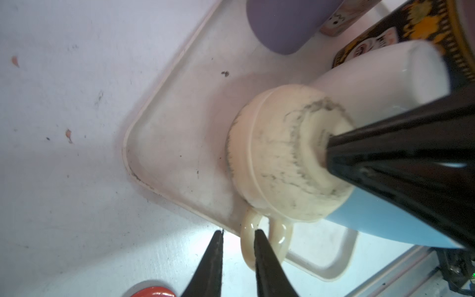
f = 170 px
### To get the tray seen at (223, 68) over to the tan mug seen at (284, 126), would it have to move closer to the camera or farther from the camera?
Closer.

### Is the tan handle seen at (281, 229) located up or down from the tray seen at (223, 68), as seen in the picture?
Down.

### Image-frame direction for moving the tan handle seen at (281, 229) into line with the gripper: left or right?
Left.

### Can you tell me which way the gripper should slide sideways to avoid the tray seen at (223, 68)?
Right.

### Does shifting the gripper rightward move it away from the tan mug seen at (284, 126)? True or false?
False.

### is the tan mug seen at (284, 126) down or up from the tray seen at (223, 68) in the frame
Down.

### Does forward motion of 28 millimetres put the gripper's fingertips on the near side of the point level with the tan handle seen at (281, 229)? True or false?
False.

